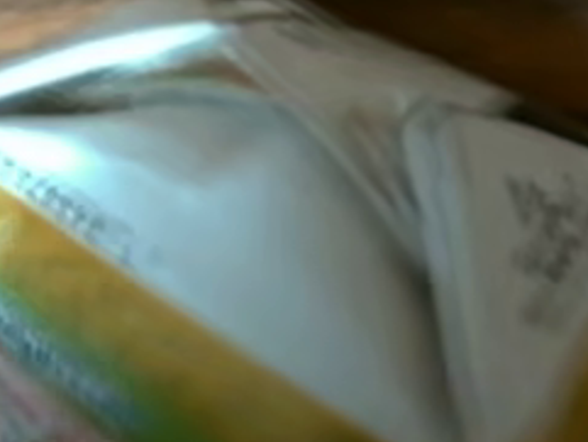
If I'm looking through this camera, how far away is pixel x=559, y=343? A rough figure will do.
0.06 m.
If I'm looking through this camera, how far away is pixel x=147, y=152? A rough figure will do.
0.06 m.
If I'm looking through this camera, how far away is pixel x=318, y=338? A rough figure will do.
0.06 m.
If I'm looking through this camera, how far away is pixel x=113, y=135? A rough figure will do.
0.06 m.
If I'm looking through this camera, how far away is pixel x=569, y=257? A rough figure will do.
0.06 m.
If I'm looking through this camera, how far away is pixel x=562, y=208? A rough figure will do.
0.06 m.
